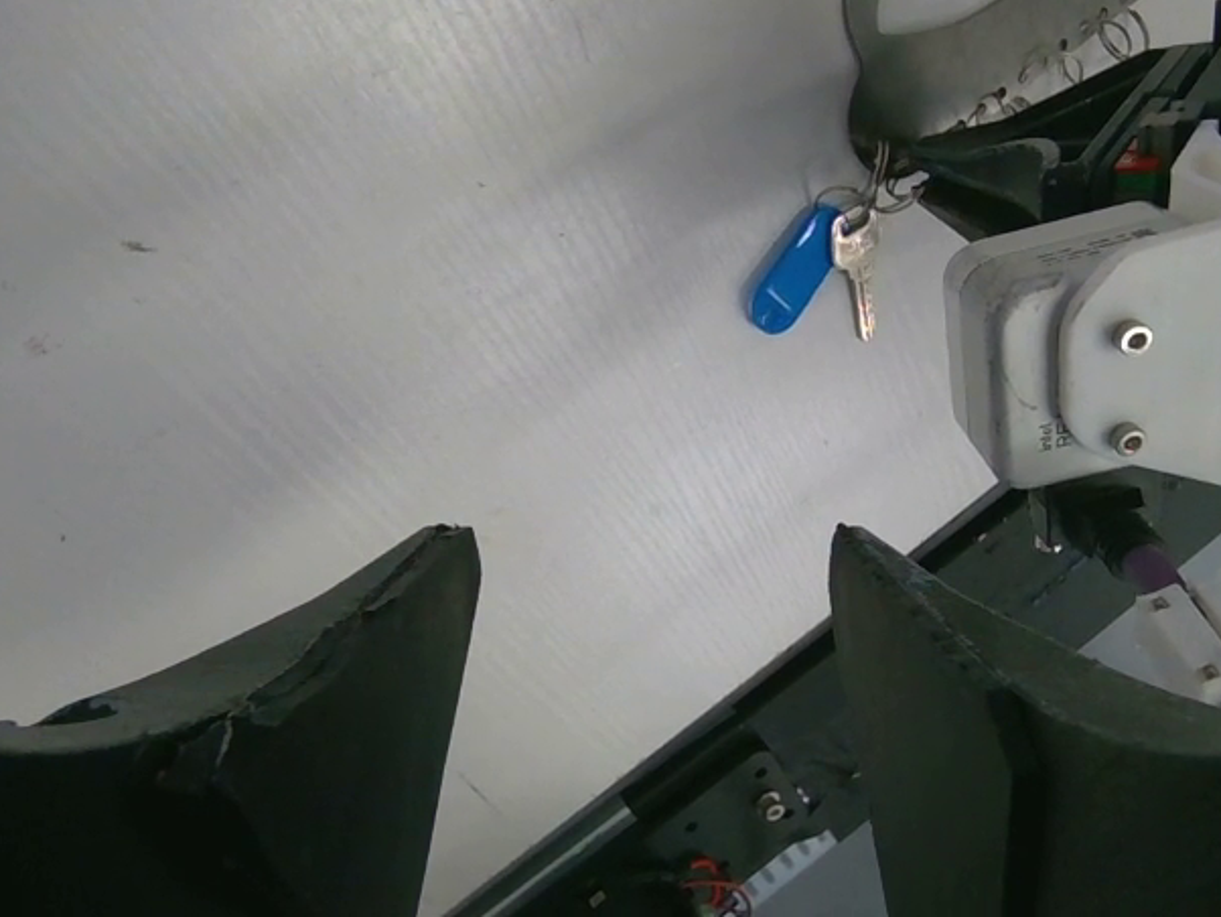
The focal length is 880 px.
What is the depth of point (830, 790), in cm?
43.8
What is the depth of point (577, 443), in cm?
29.9
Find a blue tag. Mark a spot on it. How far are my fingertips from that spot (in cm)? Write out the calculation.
Where the fingertips would meet: at (649, 547), depth ≈ 14.9 cm
Blue tag: at (800, 268), depth ≈ 29.6 cm
Forward = object depth − fingertip depth = 29.6 − 14.9 = 14.7 cm
Right of the fingertips ≈ 4.9 cm
Down from the fingertips ≈ -7.5 cm
Distance = √(forward² + right² + down²) = √(14.7² + 4.9² + (-7.5)²) = 17.2 cm
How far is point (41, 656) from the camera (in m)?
0.252
